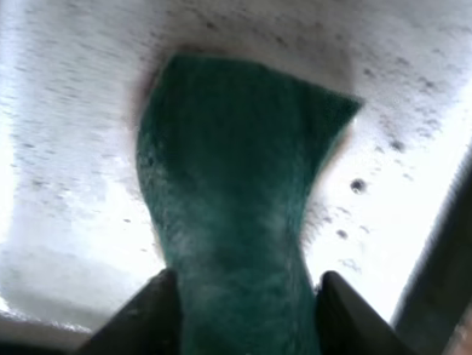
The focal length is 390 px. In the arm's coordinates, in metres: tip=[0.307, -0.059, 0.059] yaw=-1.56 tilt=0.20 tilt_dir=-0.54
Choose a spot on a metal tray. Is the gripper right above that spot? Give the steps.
Metal tray: pixel (76, 115)
Spot straight below the gripper: (244, 291)
Offset right in the picture ≈ -0.053 m
Offset up in the picture ≈ 0.033 m
Picture right, in the arm's axes = (cos(yaw), sin(yaw)) = (cos(-1.56), sin(-1.56)) = (0.011, -1.000)
Picture up, in the arm's axes = (-sin(yaw), cos(yaw)) = (1.000, 0.011)
Move = offset right · picture right + offset up · picture up = -0.053 · (0.011, -1.000) + 0.033 · (1.000, 0.011) = (0.032, 0.053) m
Target = tip + move = (0.307, -0.059) + (0.032, 0.053) = (0.339, -0.006) m
Distance to move = √(0.032² + 0.053²) = 0.062 m
Lined up (within 0.02 m)? 0.062 ≥ 0.02, so no
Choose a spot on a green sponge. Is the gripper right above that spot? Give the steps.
Green sponge: pixel (235, 176)
Spot straight below the gripper: (244, 291)
Offset right in the picture ≈ -0.001 m
Offset up in the picture ≈ 0.021 m
Picture right, in the arm's axes = (cos(yaw), sin(yaw)) = (cos(-1.56), sin(-1.56)) = (0.011, -1.000)
Picture up, in the arm's axes = (-sin(yaw), cos(yaw)) = (1.000, 0.011)
Move = offset right · picture right + offset up · picture up = -0.001 · (0.011, -1.000) + 0.021 · (1.000, 0.011) = (0.021, 0.001) m
Target = tip + move = (0.307, -0.059) + (0.021, 0.001) = (0.328, -0.058) m
Distance to move = √(0.021² + 0.001²) = 0.021 m
Lined up (within 0.02 m)? 0.021 ≥ 0.02, so no
